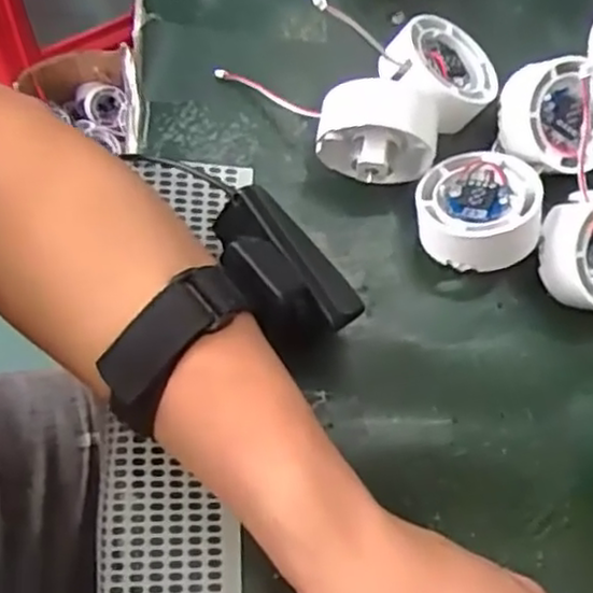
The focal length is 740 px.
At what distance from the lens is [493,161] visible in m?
0.349

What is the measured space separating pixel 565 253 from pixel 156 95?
0.210m

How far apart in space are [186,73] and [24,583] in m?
0.338

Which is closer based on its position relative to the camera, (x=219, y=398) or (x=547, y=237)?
(x=219, y=398)

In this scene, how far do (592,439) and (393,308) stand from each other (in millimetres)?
103

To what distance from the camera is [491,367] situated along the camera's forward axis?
1.121ft

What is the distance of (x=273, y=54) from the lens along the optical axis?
0.386 meters

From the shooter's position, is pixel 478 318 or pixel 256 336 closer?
pixel 256 336

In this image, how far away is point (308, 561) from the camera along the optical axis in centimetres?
24.3

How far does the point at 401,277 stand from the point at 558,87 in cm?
11.5

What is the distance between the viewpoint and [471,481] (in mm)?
323

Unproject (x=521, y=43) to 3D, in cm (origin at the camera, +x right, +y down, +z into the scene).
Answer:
(12.4, -14.0, 40.8)

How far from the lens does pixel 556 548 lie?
1.069ft

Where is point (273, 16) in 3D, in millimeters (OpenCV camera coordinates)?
(-12, -152, 394)

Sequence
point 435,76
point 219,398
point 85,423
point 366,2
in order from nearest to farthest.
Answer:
point 219,398 → point 435,76 → point 366,2 → point 85,423

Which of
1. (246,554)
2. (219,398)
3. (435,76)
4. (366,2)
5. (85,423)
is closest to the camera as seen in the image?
(219,398)

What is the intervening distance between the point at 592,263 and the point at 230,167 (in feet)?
0.569

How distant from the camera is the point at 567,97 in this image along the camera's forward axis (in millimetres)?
353

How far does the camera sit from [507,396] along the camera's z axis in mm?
337

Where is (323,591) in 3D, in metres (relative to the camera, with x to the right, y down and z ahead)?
(0.008, 0.092, 0.241)

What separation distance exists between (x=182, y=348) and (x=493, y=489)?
0.493 ft

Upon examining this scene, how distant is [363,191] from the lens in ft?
1.210

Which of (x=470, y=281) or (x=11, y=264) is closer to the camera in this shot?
(x=11, y=264)
